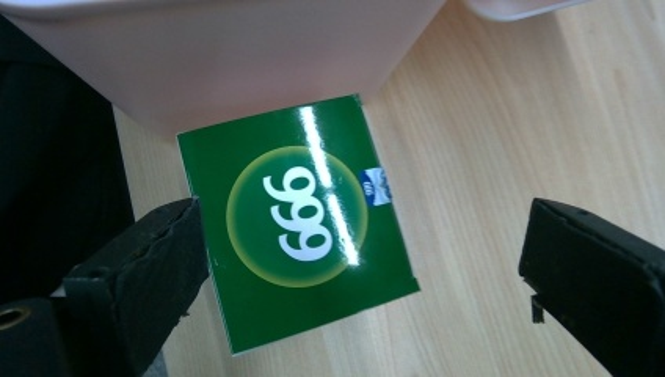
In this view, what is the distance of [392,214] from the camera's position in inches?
5.47

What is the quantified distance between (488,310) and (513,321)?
19 millimetres

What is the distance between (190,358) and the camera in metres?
0.184

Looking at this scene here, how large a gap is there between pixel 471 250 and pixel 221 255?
16.3 centimetres

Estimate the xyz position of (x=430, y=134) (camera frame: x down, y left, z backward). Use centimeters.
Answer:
(-3.6, -6.7, -23.1)

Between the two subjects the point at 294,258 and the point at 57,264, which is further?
the point at 57,264

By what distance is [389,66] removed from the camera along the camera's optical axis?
6.94 inches

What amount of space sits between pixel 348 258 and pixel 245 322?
0.046 meters

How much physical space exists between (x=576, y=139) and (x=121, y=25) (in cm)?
28.5

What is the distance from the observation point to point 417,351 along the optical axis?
20.6 centimetres

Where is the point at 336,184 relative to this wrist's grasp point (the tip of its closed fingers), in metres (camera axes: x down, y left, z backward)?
(-0.008, 0.007, -0.025)

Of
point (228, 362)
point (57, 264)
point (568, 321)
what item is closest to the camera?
point (568, 321)

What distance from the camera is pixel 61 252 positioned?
0.890ft

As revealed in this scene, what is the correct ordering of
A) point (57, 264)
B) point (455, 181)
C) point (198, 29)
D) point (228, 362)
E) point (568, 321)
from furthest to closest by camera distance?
point (57, 264), point (455, 181), point (228, 362), point (198, 29), point (568, 321)

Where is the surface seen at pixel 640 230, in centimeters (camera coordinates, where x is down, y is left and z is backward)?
(3.1, -22.5, -24.7)

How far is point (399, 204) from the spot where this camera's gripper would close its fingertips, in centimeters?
11.3

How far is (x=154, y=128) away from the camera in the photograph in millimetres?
185

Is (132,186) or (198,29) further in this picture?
(132,186)

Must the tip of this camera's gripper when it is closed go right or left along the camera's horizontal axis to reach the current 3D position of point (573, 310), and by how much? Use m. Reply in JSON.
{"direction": "right", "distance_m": 0.043}

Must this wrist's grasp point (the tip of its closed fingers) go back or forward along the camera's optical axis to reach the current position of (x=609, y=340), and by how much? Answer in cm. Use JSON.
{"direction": "back", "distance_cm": 4.7}

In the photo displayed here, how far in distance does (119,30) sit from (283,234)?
0.085m

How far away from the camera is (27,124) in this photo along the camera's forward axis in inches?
7.78

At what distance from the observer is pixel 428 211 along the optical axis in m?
0.222

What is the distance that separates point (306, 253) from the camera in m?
0.132

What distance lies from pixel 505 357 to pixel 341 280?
0.154 metres

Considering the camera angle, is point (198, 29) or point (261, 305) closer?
point (198, 29)

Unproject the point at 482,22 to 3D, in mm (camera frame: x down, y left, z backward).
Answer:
(-123, -112, -252)
